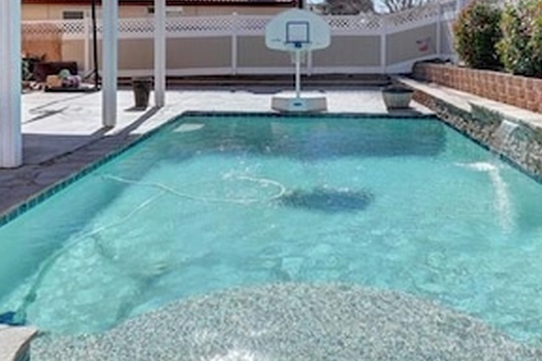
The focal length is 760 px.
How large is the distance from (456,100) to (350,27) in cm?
1089

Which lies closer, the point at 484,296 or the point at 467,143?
the point at 484,296

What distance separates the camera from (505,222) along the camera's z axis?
704 cm

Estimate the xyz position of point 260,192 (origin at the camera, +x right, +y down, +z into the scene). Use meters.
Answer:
(-0.10, 0.14, 8.34)

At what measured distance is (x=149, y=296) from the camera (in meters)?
5.06

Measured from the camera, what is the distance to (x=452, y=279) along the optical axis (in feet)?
17.5

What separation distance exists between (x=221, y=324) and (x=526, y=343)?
5.63ft

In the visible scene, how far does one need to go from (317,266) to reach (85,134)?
20.8ft

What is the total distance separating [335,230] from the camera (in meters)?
6.73

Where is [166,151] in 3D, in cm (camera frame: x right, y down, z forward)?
(-149, -41, 1109)

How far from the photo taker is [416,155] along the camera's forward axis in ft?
35.5

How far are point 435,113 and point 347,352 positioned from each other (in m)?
11.4

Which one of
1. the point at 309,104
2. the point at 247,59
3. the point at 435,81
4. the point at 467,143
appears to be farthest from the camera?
the point at 247,59

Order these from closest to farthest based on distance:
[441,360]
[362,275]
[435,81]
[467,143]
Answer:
1. [441,360]
2. [362,275]
3. [467,143]
4. [435,81]

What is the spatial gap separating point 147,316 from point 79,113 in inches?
401

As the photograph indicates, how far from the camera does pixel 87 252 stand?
608 cm

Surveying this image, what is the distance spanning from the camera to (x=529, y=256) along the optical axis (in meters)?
5.93

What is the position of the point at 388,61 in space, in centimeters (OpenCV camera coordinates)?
(375, -378, 2405)

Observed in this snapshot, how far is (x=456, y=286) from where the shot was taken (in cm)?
517

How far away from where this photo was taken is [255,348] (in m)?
3.97

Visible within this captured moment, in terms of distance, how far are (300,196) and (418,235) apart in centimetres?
189

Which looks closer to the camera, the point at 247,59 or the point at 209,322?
the point at 209,322
